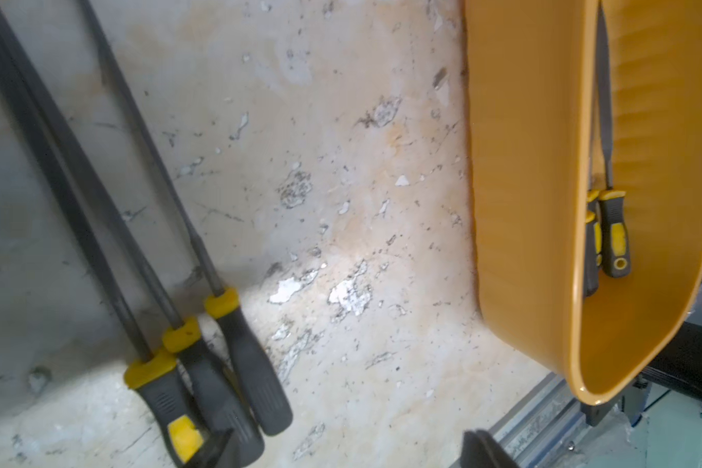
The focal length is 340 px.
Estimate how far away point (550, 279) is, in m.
0.16
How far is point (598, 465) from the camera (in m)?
0.36
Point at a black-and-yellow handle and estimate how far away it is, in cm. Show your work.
Location: (616, 260)
Endpoints: (612, 189), (617, 277)
Size in pixels = sqrt((617 - 612)^2 + (277 - 189)^2) = 88 px
True size ≈ 6.1 cm
Distance = focal length * true size / size in pixels = 340 * 6.1 / 88 = 23.6 cm
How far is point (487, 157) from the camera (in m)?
0.18
